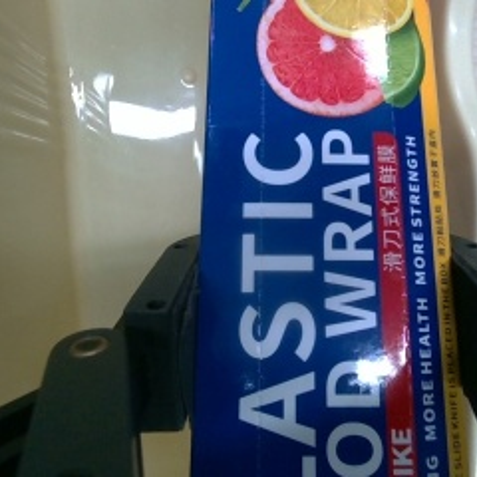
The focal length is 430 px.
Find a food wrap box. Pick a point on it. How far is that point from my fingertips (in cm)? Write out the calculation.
Where the fingertips would meet: pixel (315, 267), depth ≈ 11.4 cm
Food wrap box: pixel (328, 396), depth ≈ 8.2 cm
Forward = object depth − fingertip depth = 8.2 − 11.4 = -3.2 cm
Right of the fingertips ≈ 0.0 cm
Down from the fingertips ≈ 2.3 cm
Total distance = √(forward² + right² + down²) = √((-3.2)² + 0.0² + 2.3²) = 3.9 cm
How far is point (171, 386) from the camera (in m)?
0.07
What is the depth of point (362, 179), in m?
0.09
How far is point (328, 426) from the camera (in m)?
0.08
